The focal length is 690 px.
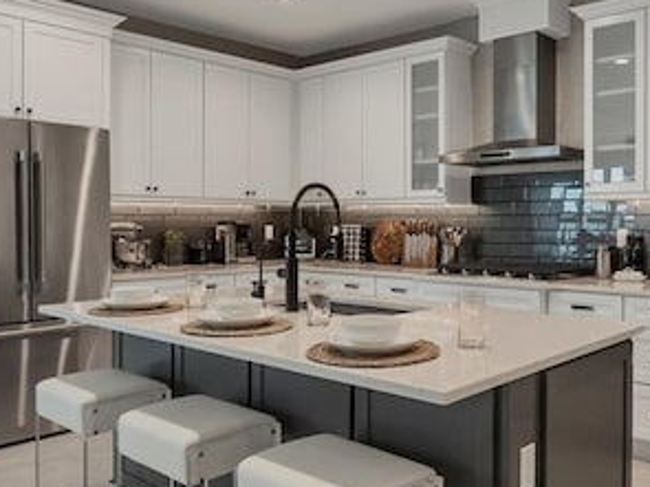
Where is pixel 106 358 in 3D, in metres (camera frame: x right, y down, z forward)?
(-1.32, 0.71, 4.56)

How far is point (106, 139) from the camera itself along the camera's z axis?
14.8ft

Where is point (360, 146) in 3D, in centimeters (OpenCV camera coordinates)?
(31, -78, 548)

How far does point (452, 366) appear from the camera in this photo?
1.69 metres

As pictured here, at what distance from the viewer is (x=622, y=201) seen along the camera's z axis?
3973 millimetres

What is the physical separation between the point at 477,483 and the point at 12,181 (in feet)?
10.8

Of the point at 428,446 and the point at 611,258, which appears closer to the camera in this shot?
the point at 428,446

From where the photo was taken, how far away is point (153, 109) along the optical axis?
202 inches

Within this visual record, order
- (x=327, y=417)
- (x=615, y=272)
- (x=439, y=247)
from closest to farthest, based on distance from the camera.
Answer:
(x=327, y=417) → (x=615, y=272) → (x=439, y=247)

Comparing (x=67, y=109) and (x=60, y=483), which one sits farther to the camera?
(x=67, y=109)

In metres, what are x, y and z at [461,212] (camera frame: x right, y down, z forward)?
(1.07, -0.24, 5.17)

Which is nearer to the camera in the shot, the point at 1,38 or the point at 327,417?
the point at 327,417

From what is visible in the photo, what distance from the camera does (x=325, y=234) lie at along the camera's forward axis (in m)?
6.28

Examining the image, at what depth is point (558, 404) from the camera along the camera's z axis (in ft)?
6.24

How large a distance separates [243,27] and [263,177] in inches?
47.0

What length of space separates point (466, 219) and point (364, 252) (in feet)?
3.42

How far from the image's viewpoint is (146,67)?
5088 mm

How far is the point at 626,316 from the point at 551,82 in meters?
1.74

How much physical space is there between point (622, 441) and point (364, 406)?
2.96ft

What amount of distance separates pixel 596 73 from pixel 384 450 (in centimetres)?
290

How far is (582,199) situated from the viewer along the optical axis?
14.2ft

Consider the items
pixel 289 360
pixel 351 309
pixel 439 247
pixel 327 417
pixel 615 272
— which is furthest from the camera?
pixel 439 247

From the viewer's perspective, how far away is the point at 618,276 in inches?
150
